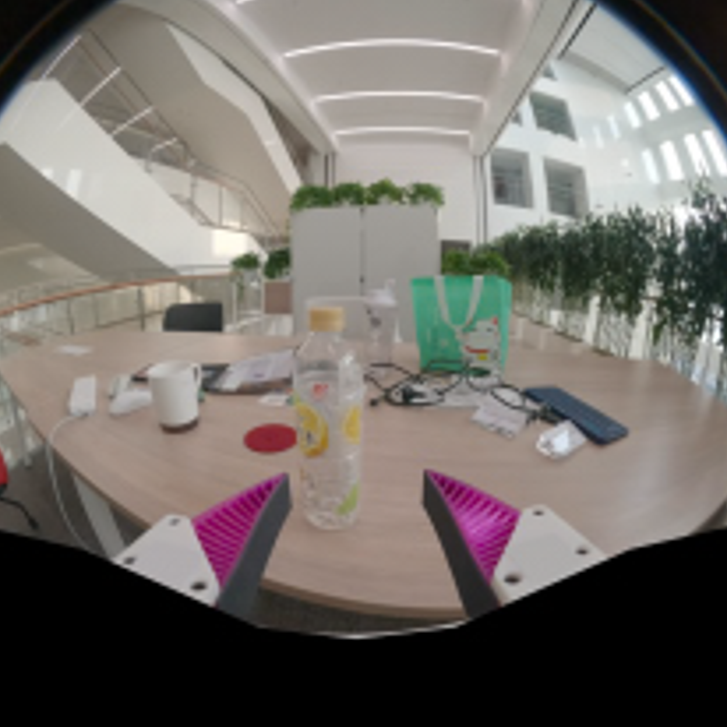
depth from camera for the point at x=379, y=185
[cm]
~296.8 cm
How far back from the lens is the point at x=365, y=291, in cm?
~319.2 cm
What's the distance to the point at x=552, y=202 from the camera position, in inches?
~209.3 in
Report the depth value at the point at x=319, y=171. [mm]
~7230 mm
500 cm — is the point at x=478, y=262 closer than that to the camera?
yes
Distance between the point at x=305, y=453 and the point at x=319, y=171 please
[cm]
~885.4 cm
